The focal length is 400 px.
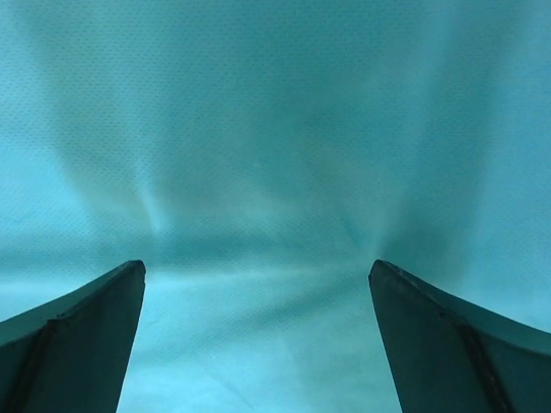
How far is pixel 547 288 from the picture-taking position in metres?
0.16

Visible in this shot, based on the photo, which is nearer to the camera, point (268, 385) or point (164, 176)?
point (164, 176)

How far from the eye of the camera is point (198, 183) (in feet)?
0.49

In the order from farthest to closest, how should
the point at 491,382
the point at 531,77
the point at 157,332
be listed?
the point at 157,332 → the point at 531,77 → the point at 491,382

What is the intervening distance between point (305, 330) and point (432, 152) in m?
0.09

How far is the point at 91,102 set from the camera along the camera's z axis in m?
0.14

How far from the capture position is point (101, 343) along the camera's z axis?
108 mm

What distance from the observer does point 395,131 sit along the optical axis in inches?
5.40

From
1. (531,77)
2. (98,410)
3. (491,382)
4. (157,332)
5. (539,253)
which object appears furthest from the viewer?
(157,332)

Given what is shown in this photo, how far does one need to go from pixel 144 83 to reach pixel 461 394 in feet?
0.41

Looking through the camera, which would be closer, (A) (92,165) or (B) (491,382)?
(B) (491,382)

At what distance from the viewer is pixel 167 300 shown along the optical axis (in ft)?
0.57

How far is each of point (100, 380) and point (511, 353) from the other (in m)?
0.10

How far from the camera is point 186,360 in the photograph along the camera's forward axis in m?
0.19

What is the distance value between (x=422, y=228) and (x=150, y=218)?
4.14 inches

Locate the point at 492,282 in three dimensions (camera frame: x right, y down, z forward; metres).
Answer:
(0.087, 0.030, 0.160)

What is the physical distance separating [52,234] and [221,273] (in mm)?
72

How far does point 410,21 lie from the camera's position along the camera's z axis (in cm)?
12.1

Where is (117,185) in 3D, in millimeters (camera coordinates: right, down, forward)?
(-61, -8, 150)

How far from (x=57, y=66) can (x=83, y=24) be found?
17 mm

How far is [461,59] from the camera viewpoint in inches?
4.93

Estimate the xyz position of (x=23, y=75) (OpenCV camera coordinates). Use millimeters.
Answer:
(-86, -45, 133)
